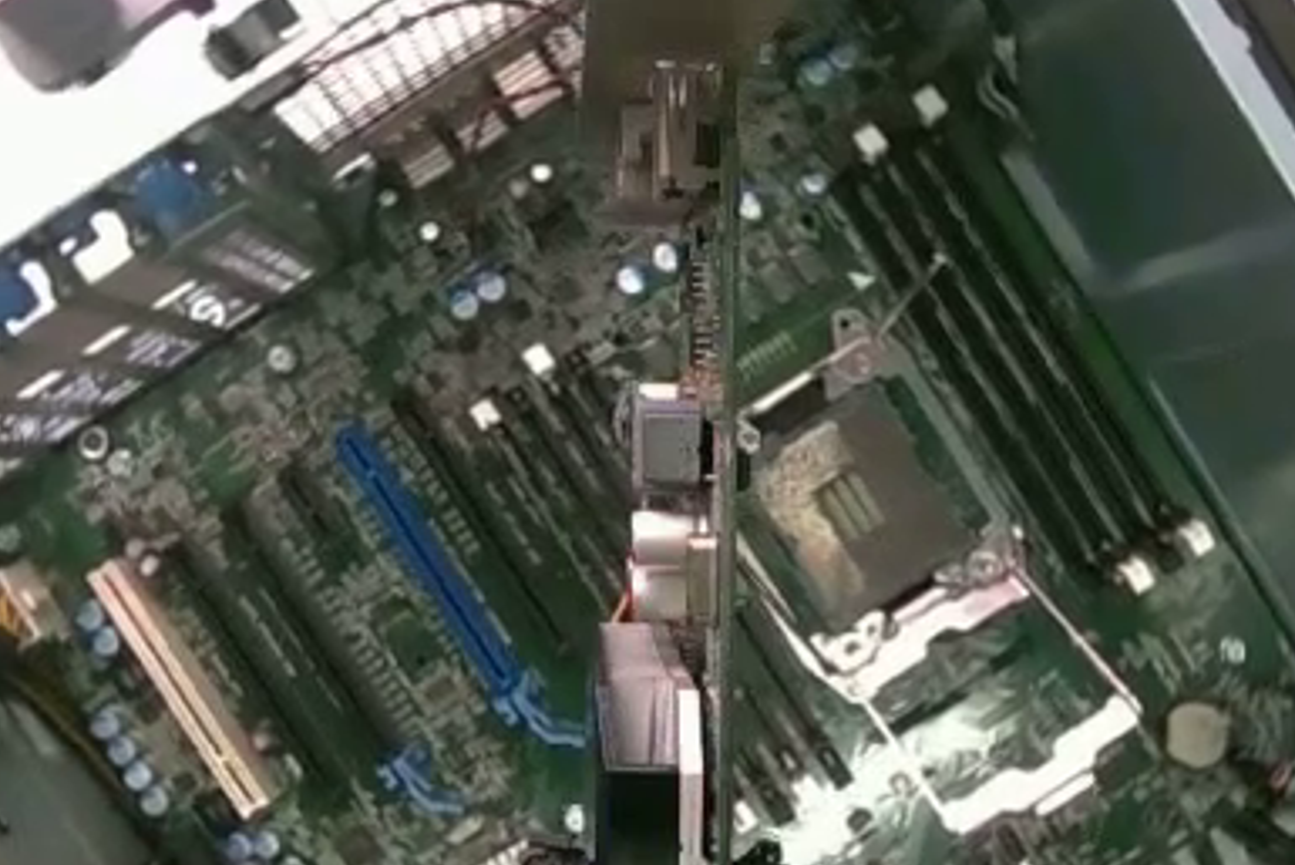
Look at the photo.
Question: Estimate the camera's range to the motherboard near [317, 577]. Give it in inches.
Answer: roughly 16 inches

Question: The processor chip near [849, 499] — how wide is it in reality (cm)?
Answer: roughly 5 centimeters

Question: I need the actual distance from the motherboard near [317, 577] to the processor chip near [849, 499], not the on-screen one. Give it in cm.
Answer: roughly 16 centimeters

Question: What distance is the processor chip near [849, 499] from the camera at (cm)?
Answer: roughly 40 centimeters

